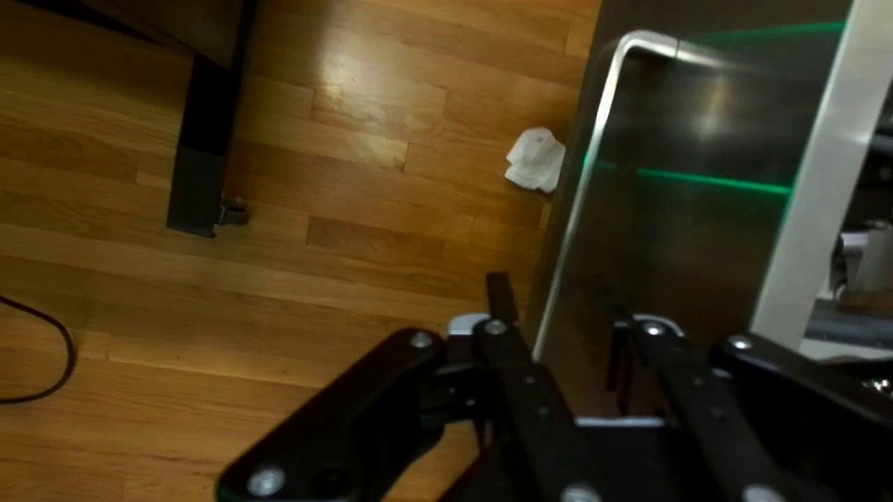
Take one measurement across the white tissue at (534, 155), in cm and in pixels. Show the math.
True span: about 12.1 cm
Edge pixels: (526, 188), (542, 128)
Apparent span = sqrt((542 - 526)^2 + (188 - 128)^2) = 62 px
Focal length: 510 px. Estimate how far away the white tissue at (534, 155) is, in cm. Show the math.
Distance from the camera = focal length * true span / apparent span = 510 * 12.1 / 62 = 99.5 cm
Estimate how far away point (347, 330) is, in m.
1.022
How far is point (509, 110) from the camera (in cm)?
99.2
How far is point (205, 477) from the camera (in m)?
1.035
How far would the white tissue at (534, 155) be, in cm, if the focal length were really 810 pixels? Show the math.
Distance from the camera = focal length * true span / apparent span = 810 * 12.1 / 62 = 158.1 cm
